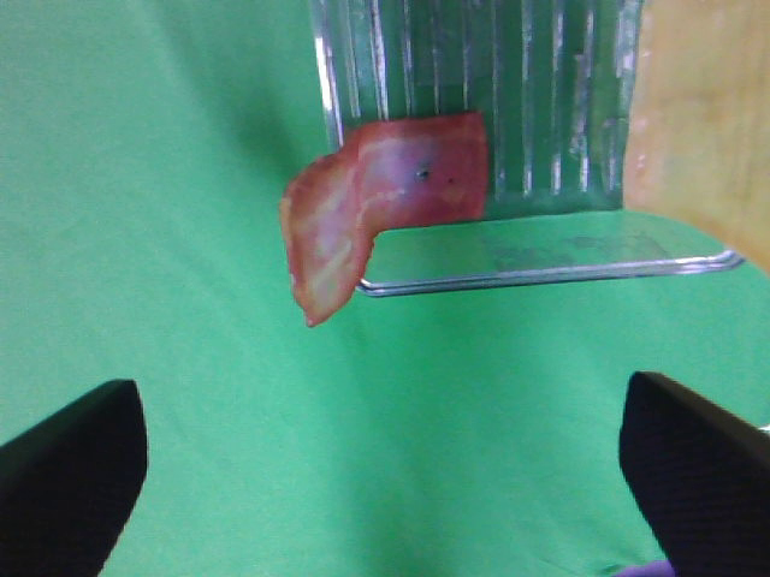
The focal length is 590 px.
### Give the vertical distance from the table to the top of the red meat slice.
Approx. 8.6 centimeters.

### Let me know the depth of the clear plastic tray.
Approx. 21.9 centimeters.

